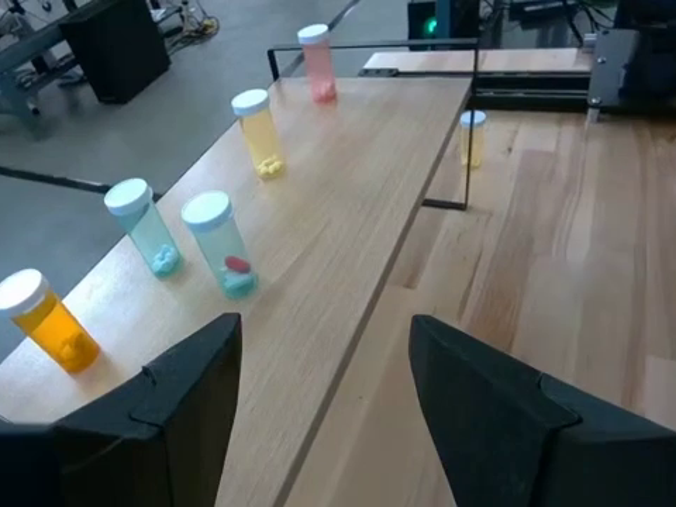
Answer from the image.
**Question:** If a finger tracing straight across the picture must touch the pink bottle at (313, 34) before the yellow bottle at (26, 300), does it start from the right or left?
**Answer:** right

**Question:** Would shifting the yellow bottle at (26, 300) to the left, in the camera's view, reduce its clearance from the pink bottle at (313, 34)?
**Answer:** no

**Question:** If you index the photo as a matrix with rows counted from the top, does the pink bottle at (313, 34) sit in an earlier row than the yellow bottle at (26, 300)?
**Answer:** yes

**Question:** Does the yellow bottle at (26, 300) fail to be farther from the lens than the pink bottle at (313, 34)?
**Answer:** yes

